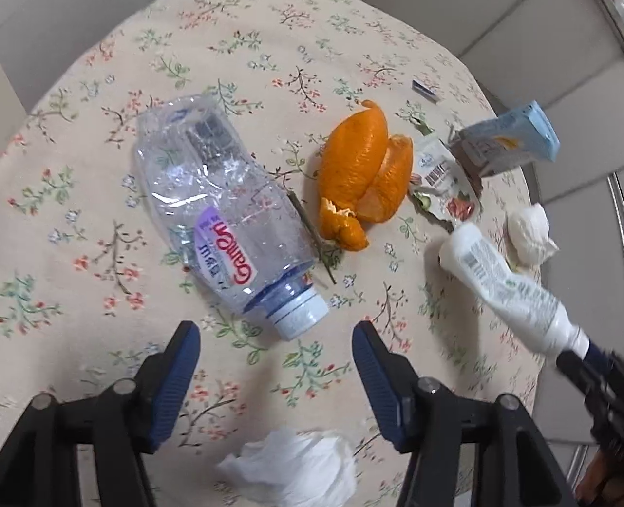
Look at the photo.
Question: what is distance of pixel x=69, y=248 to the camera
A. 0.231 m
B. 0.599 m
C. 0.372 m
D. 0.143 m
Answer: D. 0.143 m

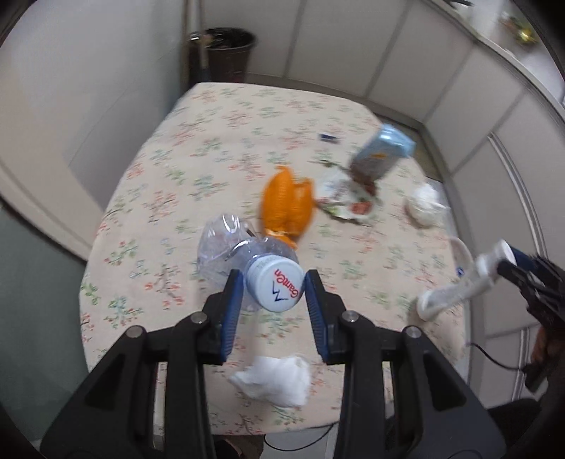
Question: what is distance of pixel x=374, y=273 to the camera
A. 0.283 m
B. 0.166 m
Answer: A. 0.283 m

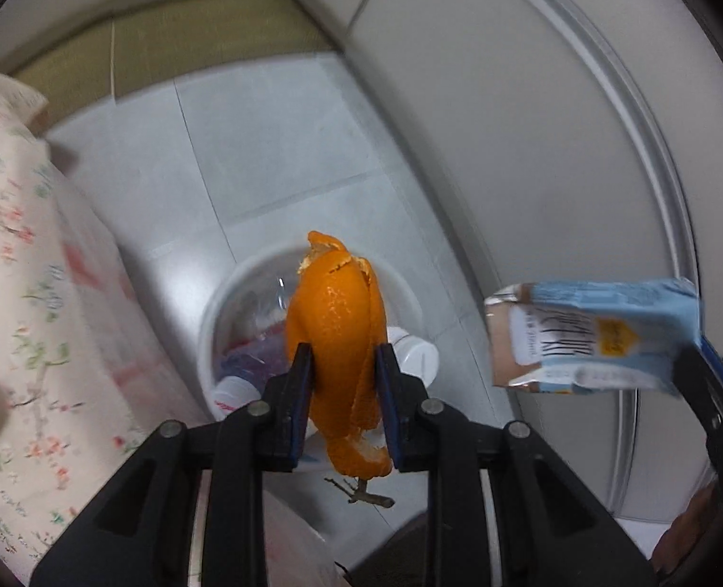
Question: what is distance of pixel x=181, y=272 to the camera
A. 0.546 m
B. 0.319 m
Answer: B. 0.319 m

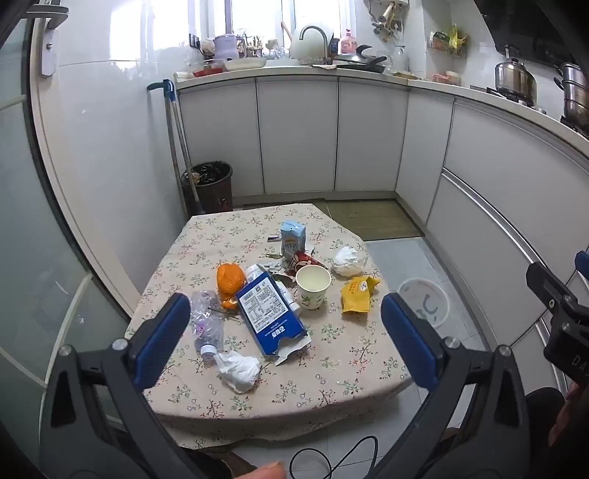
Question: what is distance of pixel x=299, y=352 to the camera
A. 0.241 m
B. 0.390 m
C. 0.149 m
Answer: B. 0.390 m

